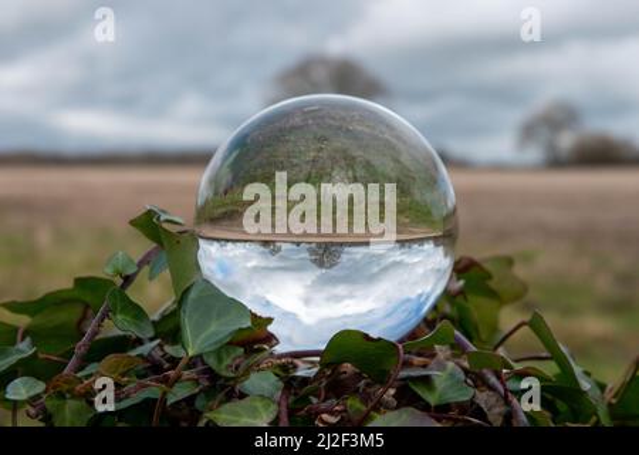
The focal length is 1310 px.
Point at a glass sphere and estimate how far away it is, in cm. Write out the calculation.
Pixel: (328, 221)
Endpoints: (203, 175), (450, 263)
Apparent span = sqrt((450 - 203)^2 + (263 - 175)^2) = 262 px
Actual span ≈ 8.2 cm
Distance from the camera = focal length * actual span / apparent span = 1310 * 8.2 / 262 = 41.0 cm
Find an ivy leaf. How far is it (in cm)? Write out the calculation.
Pixel: (570, 367)
Endpoints: (531, 317), (611, 423)
Apparent span = sqrt((611 - 531)^2 + (423 - 317)^2) = 133 px
Actual span ≈ 3.9 cm
Distance from the camera = focal length * actual span / apparent span = 1310 * 3.9 / 133 = 38.4 cm
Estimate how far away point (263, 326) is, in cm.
37.6
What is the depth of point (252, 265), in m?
0.409
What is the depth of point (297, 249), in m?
0.407
